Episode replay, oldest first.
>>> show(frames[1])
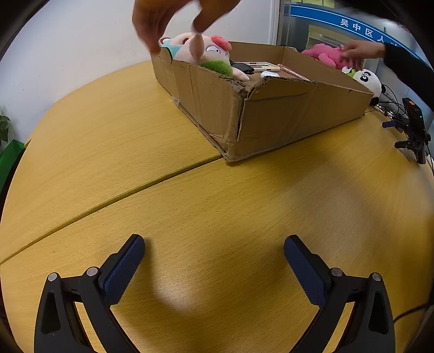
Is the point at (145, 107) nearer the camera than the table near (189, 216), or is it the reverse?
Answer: The table near (189, 216).
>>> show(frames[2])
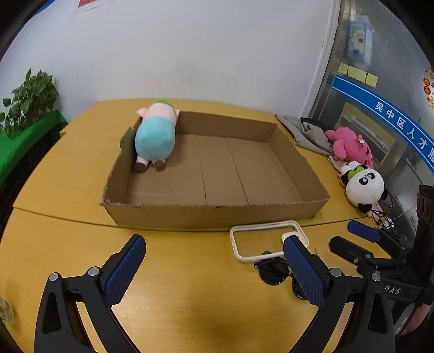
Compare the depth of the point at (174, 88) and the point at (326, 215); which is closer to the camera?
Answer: The point at (326, 215).
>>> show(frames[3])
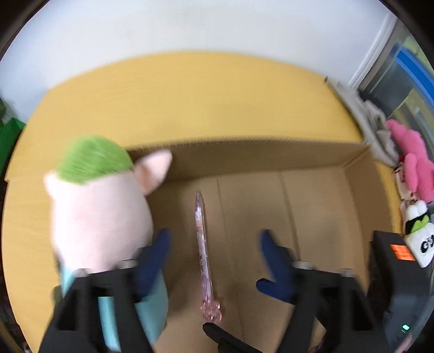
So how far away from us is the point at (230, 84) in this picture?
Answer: 32.7 cm.
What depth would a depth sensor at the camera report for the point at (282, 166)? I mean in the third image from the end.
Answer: 15.4 cm.
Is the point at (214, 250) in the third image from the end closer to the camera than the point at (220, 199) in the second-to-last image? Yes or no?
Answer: Yes.
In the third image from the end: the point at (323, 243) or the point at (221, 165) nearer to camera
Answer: The point at (323, 243).
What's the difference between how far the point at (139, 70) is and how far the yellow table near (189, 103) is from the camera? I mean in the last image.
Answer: 4.6 cm.
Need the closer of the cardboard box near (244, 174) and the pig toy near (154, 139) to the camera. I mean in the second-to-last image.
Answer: The pig toy.
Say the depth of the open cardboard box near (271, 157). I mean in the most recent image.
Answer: 19.3 cm.
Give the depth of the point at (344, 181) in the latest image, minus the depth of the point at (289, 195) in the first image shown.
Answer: 11.7 cm.
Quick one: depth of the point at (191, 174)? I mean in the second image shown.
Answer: 38.7 cm.
